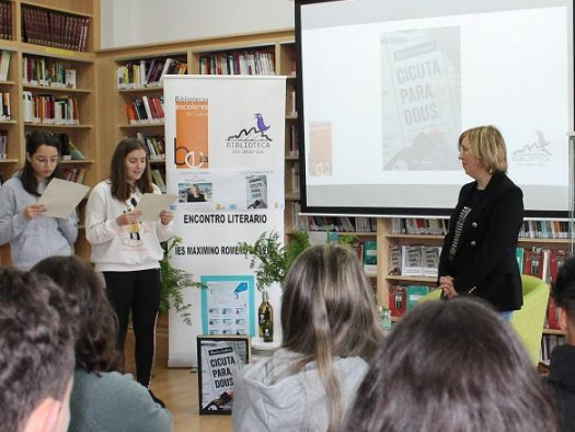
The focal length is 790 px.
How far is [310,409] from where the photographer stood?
1.80 m

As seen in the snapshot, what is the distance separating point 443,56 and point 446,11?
0.99 feet

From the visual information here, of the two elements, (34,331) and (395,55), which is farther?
(395,55)

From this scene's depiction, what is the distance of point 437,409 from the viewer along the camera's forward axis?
0.78m

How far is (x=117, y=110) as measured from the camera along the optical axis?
7252 millimetres

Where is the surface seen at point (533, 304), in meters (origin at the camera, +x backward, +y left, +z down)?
(-4.24, -1.36, 0.48)

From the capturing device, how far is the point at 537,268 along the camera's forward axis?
5.49 m

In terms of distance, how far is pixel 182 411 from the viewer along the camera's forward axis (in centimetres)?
479

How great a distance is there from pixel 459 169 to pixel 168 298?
7.71 ft

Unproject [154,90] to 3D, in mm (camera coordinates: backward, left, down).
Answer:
(-7120, 1146, -1090)

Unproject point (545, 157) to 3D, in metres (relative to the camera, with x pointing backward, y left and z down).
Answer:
(-5.08, -1.69, -0.39)

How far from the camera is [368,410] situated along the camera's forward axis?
83 centimetres

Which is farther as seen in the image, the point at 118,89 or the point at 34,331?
the point at 118,89

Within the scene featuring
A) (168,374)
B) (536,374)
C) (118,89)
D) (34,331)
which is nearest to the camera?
(536,374)

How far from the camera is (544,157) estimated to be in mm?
5085

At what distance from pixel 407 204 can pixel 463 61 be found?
1.06 meters

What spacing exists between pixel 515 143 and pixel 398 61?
1034mm

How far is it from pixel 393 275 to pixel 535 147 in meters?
1.47

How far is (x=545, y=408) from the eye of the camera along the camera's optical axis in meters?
0.81

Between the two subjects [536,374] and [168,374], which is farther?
[168,374]

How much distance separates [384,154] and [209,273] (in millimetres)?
1551

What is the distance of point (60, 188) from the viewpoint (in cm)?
463

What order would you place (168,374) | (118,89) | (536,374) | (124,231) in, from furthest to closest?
(118,89)
(168,374)
(124,231)
(536,374)
